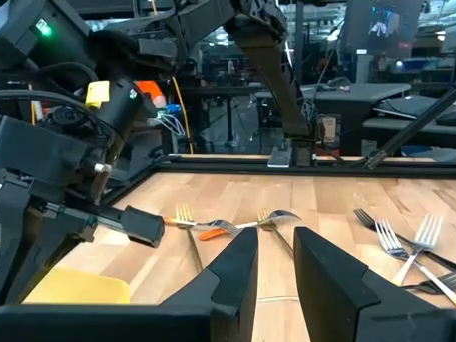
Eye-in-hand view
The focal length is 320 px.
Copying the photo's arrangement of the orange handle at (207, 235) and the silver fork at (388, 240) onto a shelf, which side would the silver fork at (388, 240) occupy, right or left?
right

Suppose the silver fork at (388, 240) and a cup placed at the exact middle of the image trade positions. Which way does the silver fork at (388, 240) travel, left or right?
left

